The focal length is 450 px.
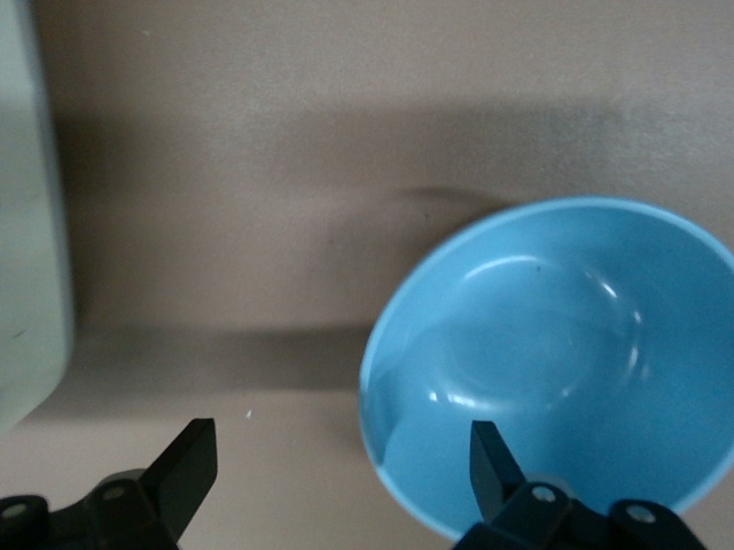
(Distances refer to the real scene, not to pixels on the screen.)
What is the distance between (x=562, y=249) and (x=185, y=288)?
5.85 inches

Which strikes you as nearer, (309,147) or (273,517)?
(309,147)

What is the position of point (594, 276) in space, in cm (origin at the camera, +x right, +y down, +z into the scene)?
(8.6, -0.1, 16.9)

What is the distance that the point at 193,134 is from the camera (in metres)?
0.163

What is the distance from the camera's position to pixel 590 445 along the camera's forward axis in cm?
17.7

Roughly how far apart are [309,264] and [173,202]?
5.7cm

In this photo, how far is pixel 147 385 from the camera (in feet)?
0.641

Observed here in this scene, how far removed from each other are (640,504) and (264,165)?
0.500 feet

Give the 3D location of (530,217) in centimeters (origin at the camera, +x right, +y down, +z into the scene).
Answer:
(5.6, -2.2, 15.6)

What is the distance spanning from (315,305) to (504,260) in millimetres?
77

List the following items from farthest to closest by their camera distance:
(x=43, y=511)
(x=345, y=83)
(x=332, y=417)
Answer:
(x=332, y=417)
(x=345, y=83)
(x=43, y=511)

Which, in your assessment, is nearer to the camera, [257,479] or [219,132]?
[219,132]

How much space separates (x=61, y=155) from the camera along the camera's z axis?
162 mm

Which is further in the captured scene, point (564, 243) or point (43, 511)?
point (564, 243)

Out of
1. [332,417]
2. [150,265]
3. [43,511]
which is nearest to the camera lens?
[43,511]

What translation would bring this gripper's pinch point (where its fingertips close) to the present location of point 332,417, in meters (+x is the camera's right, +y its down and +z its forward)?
(-0.007, 0.000, 0.037)

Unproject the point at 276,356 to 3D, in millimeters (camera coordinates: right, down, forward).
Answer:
(-40, 33, 191)

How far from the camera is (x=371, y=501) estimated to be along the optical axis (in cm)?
21.7

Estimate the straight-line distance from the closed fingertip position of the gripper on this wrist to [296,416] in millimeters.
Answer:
43

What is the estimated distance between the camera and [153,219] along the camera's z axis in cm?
17.2

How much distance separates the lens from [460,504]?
165mm

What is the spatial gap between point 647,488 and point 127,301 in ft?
0.704

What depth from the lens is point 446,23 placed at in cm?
15.2

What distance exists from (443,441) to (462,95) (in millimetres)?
133

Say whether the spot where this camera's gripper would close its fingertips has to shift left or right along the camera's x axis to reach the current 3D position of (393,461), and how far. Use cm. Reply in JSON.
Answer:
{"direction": "right", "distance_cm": 1.9}

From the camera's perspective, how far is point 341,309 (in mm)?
185

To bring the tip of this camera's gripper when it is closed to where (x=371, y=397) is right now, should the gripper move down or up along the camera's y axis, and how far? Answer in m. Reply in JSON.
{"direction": "up", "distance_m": 0.019}
